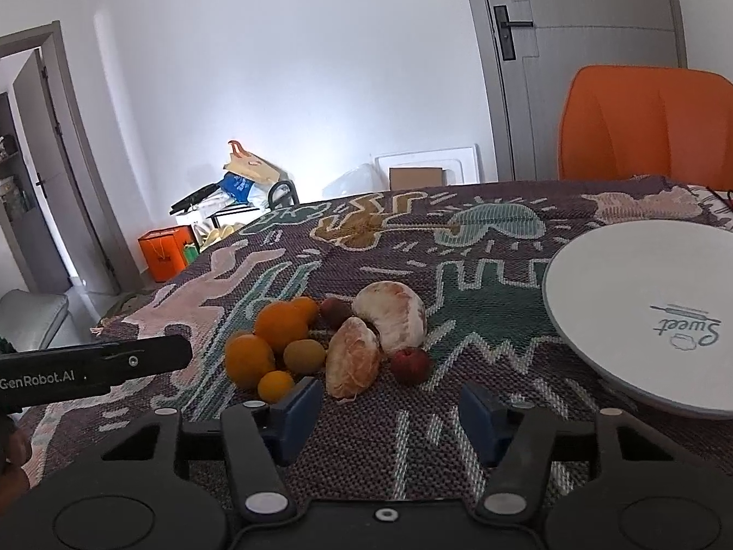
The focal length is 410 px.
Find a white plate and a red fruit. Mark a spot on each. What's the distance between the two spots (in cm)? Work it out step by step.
White plate: pixel (691, 318), depth ≈ 22.2 cm
Red fruit: pixel (410, 365), depth ≈ 24.1 cm
Offset in the image plane ≈ 19.7 cm
Depth offset = 24.1 - 22.2 = 1.9 cm
Total distance = √(offset in the image plane² + depth offset²) = √(19.7² + 1.9²) = 19.8 cm
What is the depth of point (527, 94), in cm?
145.5
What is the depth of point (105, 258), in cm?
246.3
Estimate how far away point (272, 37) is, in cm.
160.5
